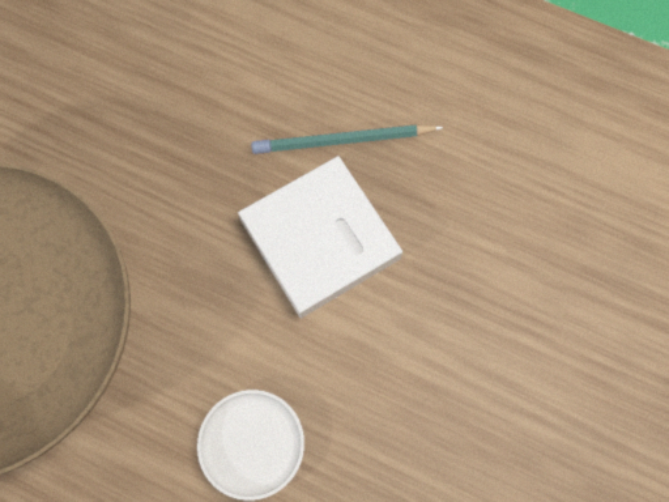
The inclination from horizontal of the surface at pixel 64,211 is 47°.
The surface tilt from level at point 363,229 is 1°.
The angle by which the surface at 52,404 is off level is 30°.
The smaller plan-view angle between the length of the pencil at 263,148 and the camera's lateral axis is 7°.
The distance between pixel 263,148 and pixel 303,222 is 5 cm.
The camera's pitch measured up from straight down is 17°.
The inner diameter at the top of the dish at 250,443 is 5 cm.
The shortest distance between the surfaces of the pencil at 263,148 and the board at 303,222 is 1 cm.
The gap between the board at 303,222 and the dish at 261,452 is 4 cm.
